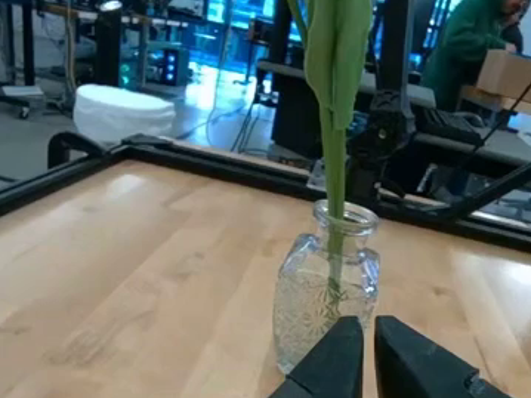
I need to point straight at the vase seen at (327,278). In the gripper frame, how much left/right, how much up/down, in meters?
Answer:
Left 0.008 m; down 0.064 m.
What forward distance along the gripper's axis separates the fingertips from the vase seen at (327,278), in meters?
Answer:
0.199 m.
